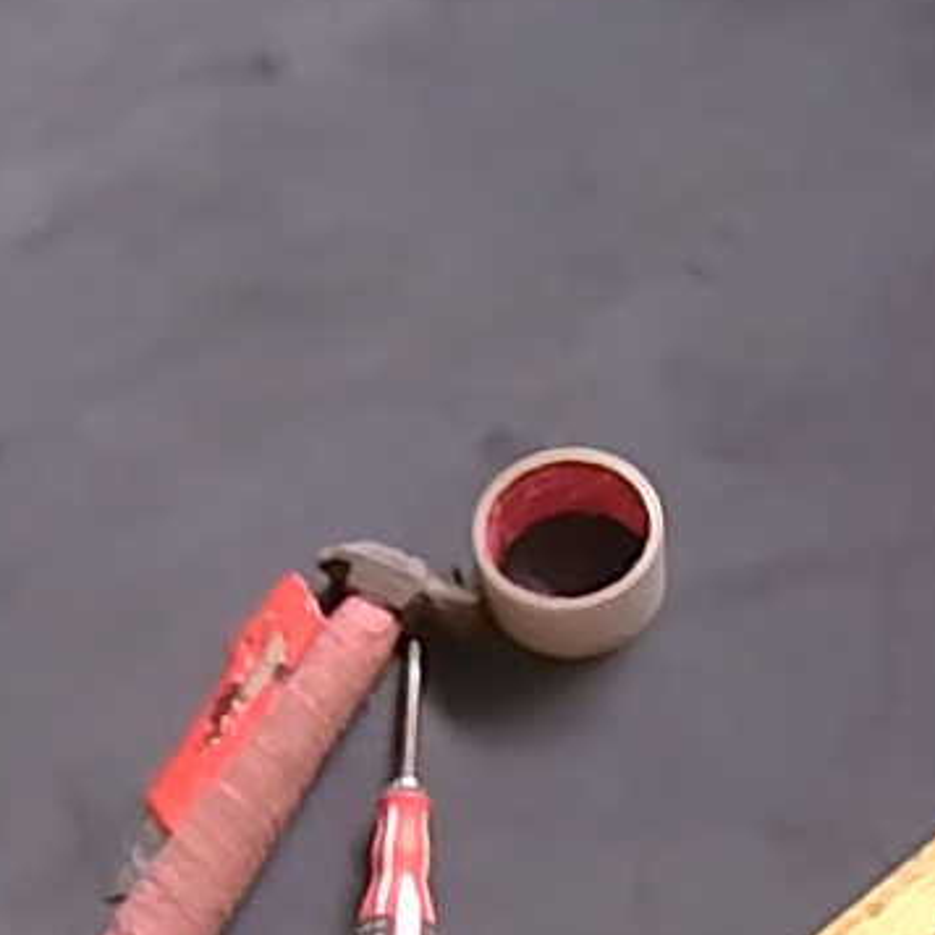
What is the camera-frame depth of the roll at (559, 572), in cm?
72.2
